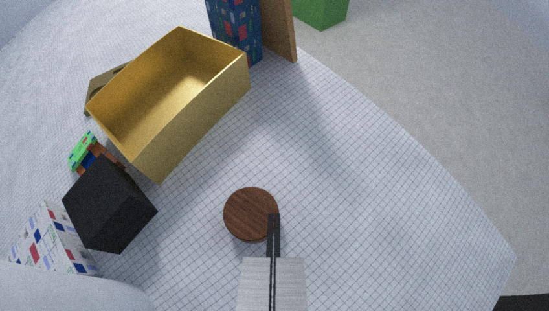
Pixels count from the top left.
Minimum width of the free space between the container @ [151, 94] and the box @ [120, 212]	2.0 cm
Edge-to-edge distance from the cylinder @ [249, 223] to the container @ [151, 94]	9.7 cm
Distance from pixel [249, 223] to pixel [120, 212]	14.4 cm
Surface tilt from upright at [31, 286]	1°
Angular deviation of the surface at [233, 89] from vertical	0°
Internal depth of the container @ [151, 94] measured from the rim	7.4 cm
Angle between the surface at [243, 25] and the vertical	0°
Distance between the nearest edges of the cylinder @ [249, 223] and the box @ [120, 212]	9.4 cm
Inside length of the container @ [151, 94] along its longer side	19.7 cm
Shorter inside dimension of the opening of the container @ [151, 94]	14.7 cm
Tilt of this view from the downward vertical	26°
